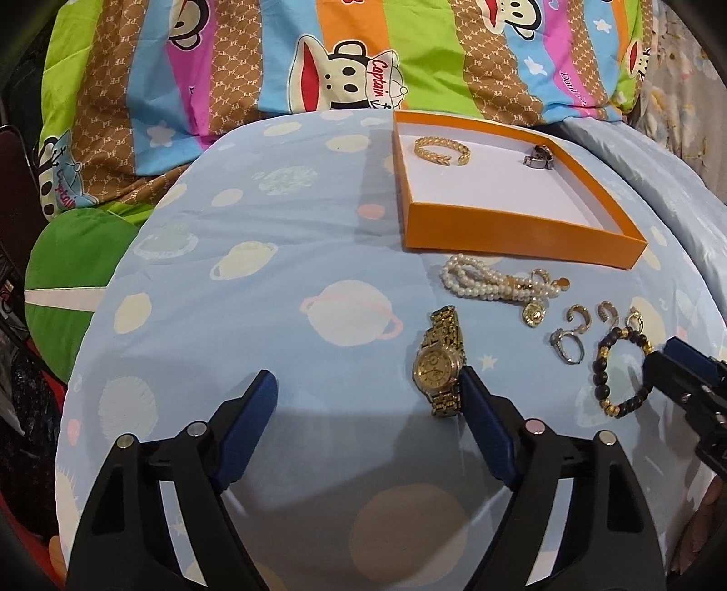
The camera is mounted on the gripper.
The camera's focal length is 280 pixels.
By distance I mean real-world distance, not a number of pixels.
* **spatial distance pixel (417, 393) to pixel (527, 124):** 567 mm
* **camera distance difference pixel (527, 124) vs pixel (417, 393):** 292 mm
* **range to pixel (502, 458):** 65 mm
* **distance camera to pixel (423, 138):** 261 mm
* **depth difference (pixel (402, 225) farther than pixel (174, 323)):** 45 mm
